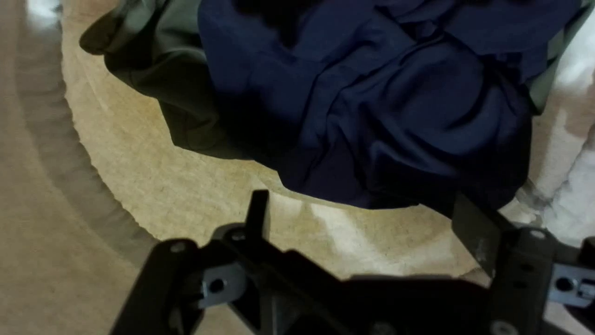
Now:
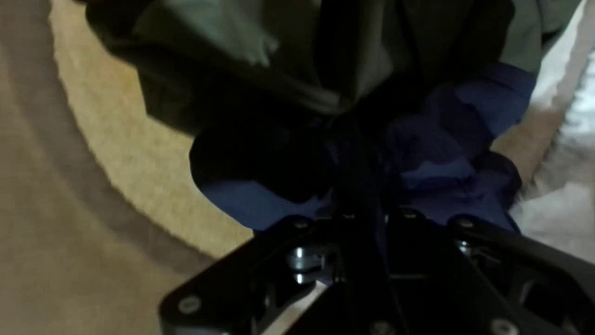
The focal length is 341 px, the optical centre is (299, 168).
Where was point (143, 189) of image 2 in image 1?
[176, 217]
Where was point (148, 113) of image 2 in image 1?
[174, 142]
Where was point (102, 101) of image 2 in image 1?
[131, 138]
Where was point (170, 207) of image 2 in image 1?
[203, 230]
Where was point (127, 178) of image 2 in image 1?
[160, 209]
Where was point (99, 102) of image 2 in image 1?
[129, 139]
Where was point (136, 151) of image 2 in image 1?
[167, 181]
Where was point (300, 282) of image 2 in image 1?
on the gripper
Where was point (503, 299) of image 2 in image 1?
on the gripper
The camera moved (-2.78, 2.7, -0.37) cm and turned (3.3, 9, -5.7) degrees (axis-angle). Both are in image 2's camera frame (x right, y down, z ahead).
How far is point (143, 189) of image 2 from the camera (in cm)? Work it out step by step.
In image 1: (176, 217)
Lens distortion: small
Corrected for the turn = (176, 217) rotated by (-3.3, -9, 5.7) degrees = (104, 225)
Disparity in x = 104 - 143 = -39 px
Pixels from centre = 104 - 299 = -195 px
Depth = (focal length * move right - pixels from centre * move ahead) / disparity = (341 * (-2.78) - (-195) * (-0.37)) / (-39) = (-947.98 - 72.15) / (-39) = -1020.13 / (-39) = 26.2 cm
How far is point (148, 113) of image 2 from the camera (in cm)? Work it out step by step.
In image 1: (174, 142)
Lens distortion: small
Corrected for the turn = (174, 142) rotated by (-3.3, -9, 5.7) degrees = (112, 145)
Disparity in x = 112 - 148 = -36 px
Pixels from centre = 112 - 299 = -187 px
Depth = (focal length * move right - pixels from centre * move ahead) / disparity = (341 * (-2.78) - (-187) * (-0.37)) / (-36) = (-947.98 - 69.19) / (-36) = -1017.17 / (-36) = 28.3 cm
